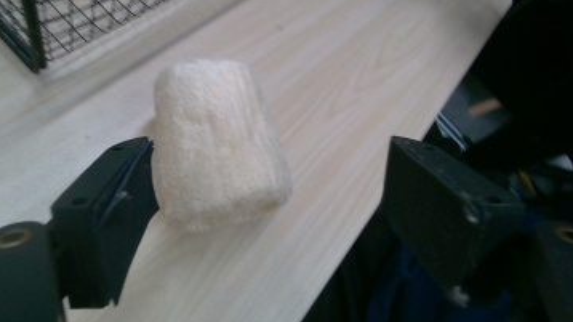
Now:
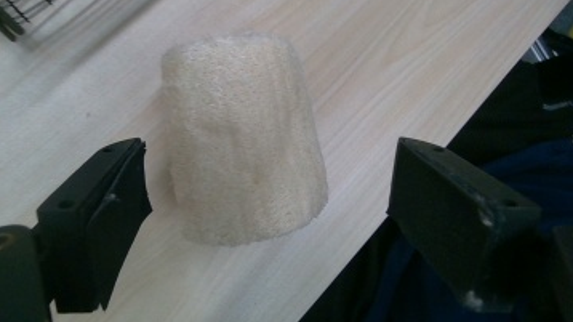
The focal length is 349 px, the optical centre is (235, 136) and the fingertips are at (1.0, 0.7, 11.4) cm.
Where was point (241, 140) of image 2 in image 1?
[218, 123]
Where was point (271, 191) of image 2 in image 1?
[243, 159]
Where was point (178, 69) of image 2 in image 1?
[169, 81]
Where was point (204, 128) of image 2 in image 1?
[188, 120]
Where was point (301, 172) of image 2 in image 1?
[266, 151]
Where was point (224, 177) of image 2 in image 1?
[205, 152]
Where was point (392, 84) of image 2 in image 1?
[338, 130]
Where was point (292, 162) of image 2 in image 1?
[259, 143]
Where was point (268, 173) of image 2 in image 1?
[240, 146]
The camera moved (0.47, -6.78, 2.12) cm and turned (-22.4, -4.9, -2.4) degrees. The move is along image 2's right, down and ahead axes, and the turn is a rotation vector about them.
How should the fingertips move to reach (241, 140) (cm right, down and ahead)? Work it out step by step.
Same point in image 1: (218, 123)
Lens distortion: small
Without the rotation = (218, 123) rotated by (22.4, 4.9, 2.4) degrees = (252, -23)
Shift in y = -23 − 140 = -163 px
Pixels from centre = -23 − 136 = -159 px
Depth = (focal length × move down − pixels from centre × move ahead) ÷ shift = (349 × (-6.78) − (-159) × 2.12) ÷ (-163) = (-2366.22 − (-337.08)) ÷ (-163) = -2029.14 ÷ (-163) = 12.4 cm
Right of the camera = (x − centre x) × depth ÷ focal length = (241 − 235) × 12.4 ÷ 349 = 0.2 cm
Down from the camera = (y − centre y) × depth ÷ focal length = (140 − 136) × 12.4 ÷ 349 = 0.1 cm
From the fingertips = (right, down, depth) − fingertips = (0.2, 0.1, 12.4) − (1.0, 0.7, 11.4) = (-0.8, -0.6, 1.0) cm
Would the fingertips close on that exact spot? maybe
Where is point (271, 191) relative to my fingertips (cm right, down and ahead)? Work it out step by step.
Same point in image 1: (243, 159)
Lens distortion: small
Without the rotation = (243, 159) rotated by (22.4, 4.9, 2.4) degrees = (277, 19)
Shift in y = 19 − 191 = -172 px
Pixels from centre = 19 − 136 = -117 px
Depth = (focal length × move down − pixels from centre × move ahead) ÷ shift = (349 × (-6.78) − (-117) × 2.12) ÷ (-172) = (-2366.22 − (-248.04)) ÷ (-172) = -2118.18 ÷ (-172) = 12.3 cm
Right of the camera = (x − centre x) × depth ÷ focal length = (271 − 235) × 12.3 ÷ 349 = 1.3 cm
Down from the camera = (y − centre y) × depth ÷ focal length = (191 − 136) × 12.3 ÷ 349 = 1.9 cm
From the fingertips = (right, down, depth) − fingertips = (1.3, 1.9, 12.3) − (1.0, 0.7, 11.4) = (0.3, 1.2, 0.9) cm
Would the fingertips close on that exact spot? maybe
